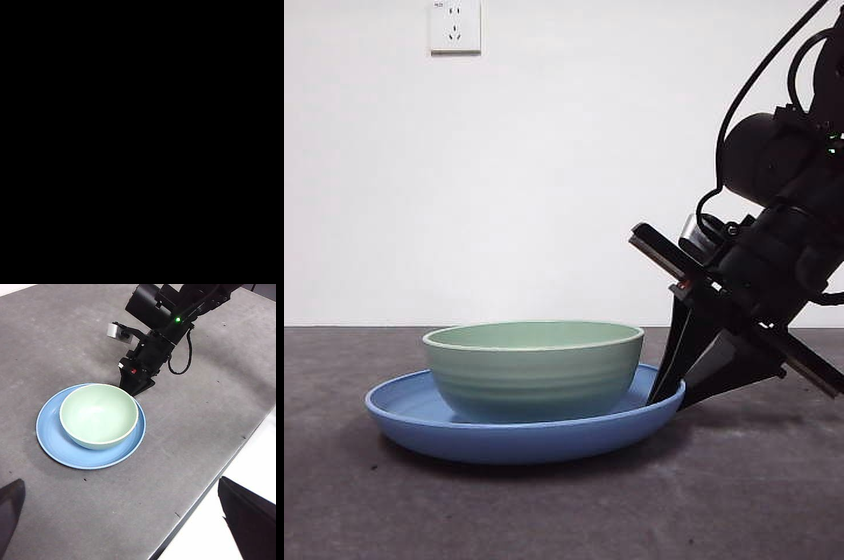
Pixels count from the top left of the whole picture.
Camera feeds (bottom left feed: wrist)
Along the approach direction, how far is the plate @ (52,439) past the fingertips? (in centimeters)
About 32.8 centimeters along the axis.
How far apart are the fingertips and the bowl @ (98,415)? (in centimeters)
The bowl @ (98,415) is 39.8 centimeters away.
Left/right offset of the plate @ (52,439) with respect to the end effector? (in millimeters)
About 129 millimeters left.
